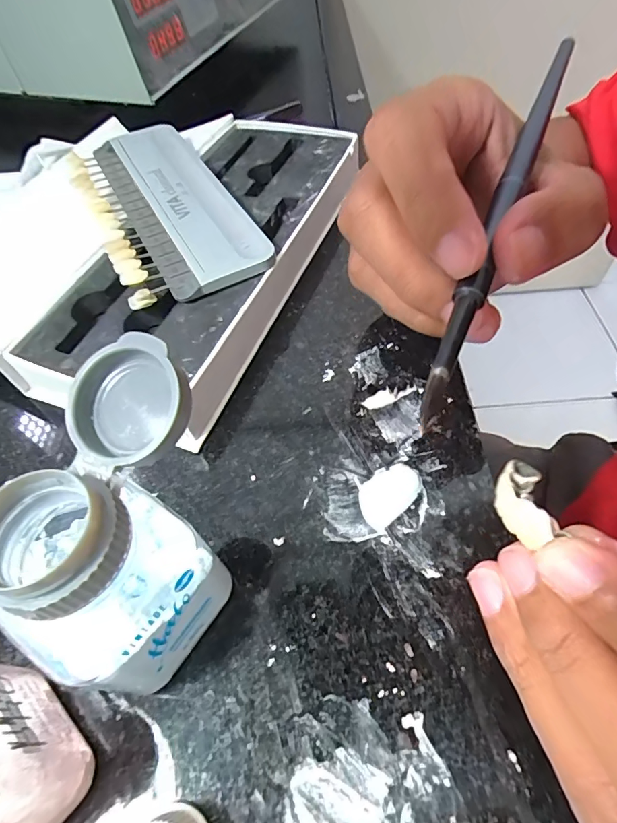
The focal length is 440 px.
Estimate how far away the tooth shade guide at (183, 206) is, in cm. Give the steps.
Edges: (130, 132), (210, 294)
Physical size ≈ 9.0 cm
Size in pixels = sqrt((210 - 130)^2 + (294 - 132)^2) = 181 px
Distance = focal length * physical size / size in pixels = 440 * 9.0 / 181 = 21.9 cm
